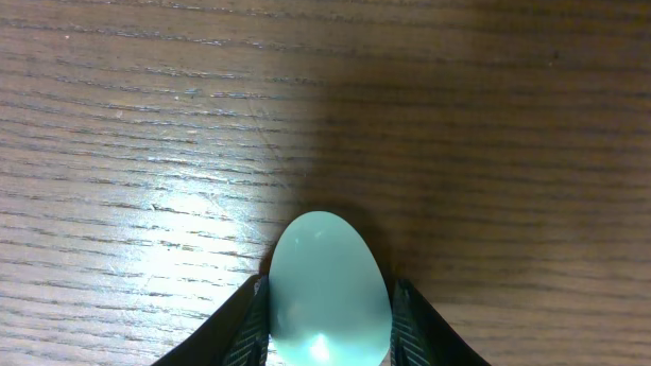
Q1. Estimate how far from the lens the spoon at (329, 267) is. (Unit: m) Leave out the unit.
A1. 0.086

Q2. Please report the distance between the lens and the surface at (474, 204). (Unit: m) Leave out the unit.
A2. 0.090

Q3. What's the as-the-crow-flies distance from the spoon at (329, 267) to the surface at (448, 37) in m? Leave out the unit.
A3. 0.062

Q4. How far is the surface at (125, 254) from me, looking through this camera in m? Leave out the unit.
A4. 0.098

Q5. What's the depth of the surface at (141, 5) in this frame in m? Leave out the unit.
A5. 0.080

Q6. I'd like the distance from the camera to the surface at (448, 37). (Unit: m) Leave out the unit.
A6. 0.080

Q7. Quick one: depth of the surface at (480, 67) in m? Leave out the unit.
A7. 0.081

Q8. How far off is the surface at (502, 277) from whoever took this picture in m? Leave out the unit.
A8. 0.095

